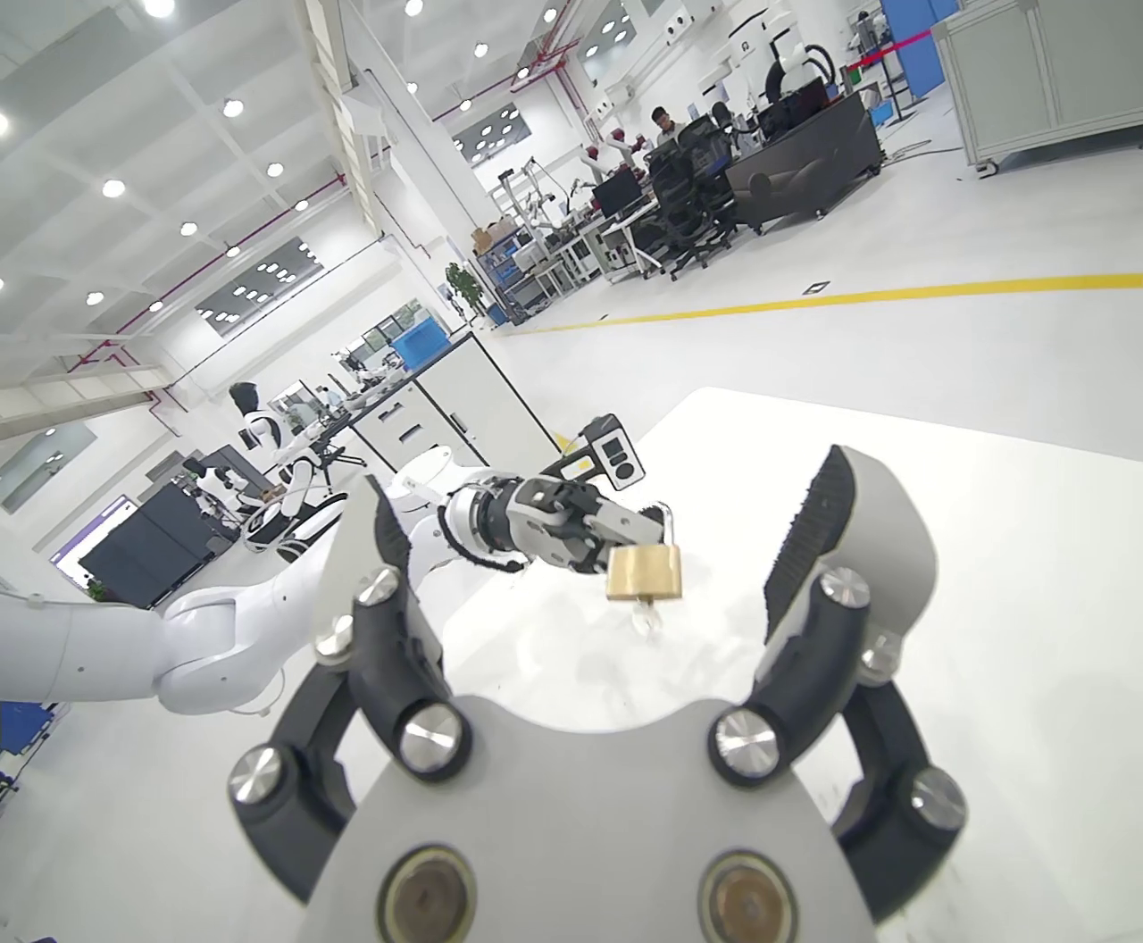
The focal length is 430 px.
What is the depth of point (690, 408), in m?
0.744
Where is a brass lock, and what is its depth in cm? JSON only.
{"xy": [644, 572], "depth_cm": 26.9}
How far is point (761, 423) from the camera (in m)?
0.596
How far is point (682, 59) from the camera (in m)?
5.373
